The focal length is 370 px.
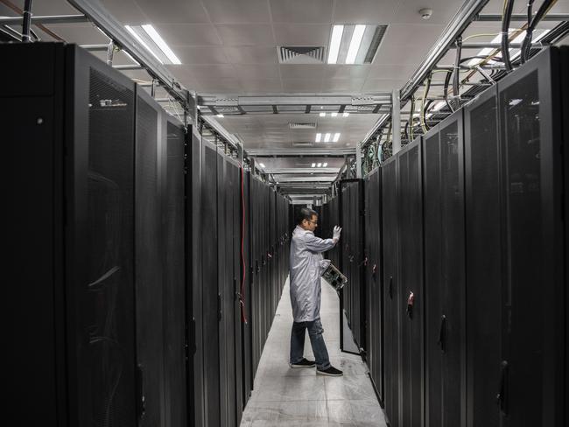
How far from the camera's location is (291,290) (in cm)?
378

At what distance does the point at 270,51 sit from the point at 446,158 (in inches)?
165

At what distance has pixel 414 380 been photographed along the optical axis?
6.45 feet

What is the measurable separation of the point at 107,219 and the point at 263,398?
9.53 ft

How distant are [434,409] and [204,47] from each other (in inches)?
189

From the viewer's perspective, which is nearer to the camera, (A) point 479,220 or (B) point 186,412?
(A) point 479,220

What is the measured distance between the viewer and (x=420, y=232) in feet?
5.90

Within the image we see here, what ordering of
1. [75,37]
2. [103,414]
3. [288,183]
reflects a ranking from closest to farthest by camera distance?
[103,414]
[75,37]
[288,183]

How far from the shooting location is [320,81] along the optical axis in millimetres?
6160

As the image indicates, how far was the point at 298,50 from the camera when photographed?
5.04m

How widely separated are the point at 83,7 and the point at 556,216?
1489 mm

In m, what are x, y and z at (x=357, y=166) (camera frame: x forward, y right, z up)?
(4.90, 0.96, 0.62)

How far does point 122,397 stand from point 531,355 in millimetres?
1010

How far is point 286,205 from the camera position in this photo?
9.09 meters

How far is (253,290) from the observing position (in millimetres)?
3506

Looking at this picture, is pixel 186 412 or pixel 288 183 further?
pixel 288 183

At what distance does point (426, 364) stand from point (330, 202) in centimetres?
717

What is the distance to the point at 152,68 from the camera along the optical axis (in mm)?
1782

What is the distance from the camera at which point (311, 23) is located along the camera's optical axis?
13.9 feet

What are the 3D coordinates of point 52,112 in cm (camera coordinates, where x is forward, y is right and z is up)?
(73, -45, 20)

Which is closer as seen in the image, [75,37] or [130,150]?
[130,150]

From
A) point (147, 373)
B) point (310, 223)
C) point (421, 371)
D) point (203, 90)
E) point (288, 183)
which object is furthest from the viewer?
point (288, 183)

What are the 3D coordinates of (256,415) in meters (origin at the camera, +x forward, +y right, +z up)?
(2.98, -0.22, -1.62)
